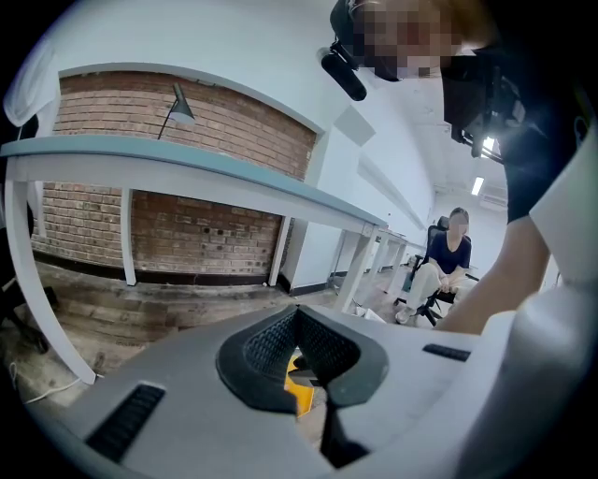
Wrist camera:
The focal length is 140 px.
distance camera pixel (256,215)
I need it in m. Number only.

1.013

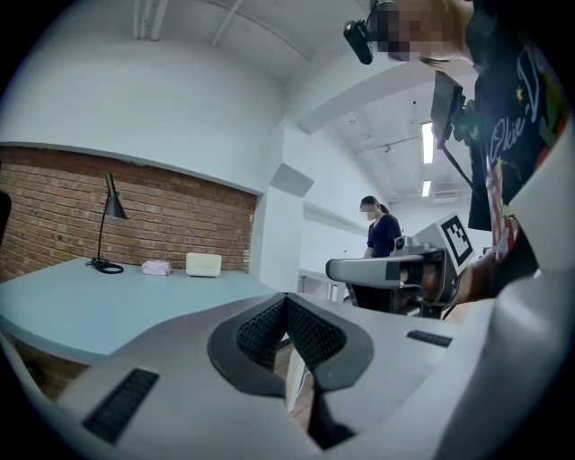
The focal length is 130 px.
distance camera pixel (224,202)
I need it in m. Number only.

1.002

